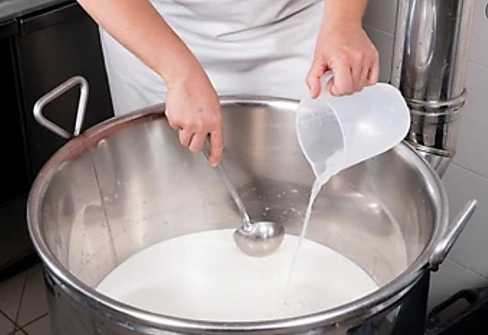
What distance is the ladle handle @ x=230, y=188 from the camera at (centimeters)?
About 211.2 cm
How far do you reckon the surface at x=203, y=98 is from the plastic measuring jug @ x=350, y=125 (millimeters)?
About 215 mm
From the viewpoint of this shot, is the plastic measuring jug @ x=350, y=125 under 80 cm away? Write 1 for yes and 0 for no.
0
